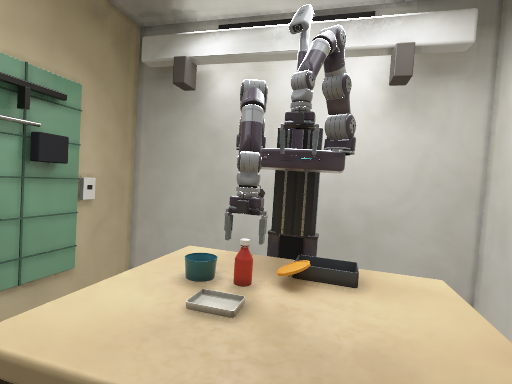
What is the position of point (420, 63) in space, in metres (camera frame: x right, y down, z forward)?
(1.037, -0.810, 1.820)

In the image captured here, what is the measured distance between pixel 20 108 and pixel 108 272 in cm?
129.4

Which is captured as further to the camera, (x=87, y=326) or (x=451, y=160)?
(x=451, y=160)

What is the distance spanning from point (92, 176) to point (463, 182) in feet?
7.958

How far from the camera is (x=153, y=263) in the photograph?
3.226 ft

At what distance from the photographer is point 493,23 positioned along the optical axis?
1.711 m

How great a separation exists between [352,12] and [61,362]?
2281mm

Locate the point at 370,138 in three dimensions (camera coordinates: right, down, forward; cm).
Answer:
(75.7, -35.4, 190.9)

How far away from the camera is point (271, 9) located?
6.604 feet

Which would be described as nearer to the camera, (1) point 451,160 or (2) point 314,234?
(2) point 314,234

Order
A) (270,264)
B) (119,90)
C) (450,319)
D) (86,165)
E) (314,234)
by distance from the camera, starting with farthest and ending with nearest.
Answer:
(119,90) > (86,165) > (314,234) > (270,264) > (450,319)

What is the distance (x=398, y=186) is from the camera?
73.59 inches

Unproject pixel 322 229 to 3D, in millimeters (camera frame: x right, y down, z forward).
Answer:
(462, 261, 2006)

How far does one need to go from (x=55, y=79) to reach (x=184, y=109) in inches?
33.35

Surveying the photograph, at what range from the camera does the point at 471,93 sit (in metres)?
1.749

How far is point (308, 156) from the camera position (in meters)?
1.132

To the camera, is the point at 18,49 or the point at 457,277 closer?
the point at 18,49

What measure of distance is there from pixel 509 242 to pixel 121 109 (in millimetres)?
2602

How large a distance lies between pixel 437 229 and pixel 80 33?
8.471 ft

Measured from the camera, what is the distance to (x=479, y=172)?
68.74 inches

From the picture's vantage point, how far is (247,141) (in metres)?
0.841

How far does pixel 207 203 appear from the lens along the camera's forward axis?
7.348 ft

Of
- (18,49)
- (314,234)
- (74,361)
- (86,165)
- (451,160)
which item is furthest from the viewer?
(86,165)
